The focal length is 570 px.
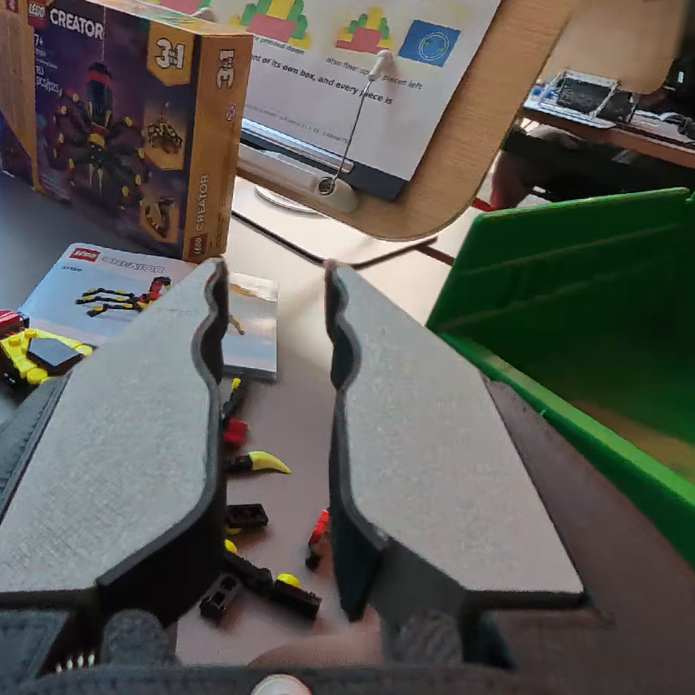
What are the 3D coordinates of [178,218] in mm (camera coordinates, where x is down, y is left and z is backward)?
(-81, 108, -342)

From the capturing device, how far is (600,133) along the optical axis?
1.472 m

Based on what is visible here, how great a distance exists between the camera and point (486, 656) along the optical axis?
66 mm

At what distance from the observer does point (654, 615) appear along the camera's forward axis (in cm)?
6.8

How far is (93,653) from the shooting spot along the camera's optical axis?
63mm

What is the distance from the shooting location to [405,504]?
0.076 meters

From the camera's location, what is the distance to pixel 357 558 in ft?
0.248

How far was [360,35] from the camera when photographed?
36.0 cm

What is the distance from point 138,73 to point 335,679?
34.1 centimetres

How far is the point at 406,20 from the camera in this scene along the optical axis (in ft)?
1.153

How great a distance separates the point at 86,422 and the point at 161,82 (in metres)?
0.285

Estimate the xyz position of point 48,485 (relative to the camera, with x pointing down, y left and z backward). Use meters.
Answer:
(0.018, 0.040, -0.072)

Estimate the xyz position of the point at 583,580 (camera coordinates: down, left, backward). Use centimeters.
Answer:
(2.6, -2.6, -7.0)

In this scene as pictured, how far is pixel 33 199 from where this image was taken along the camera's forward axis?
15.34 inches
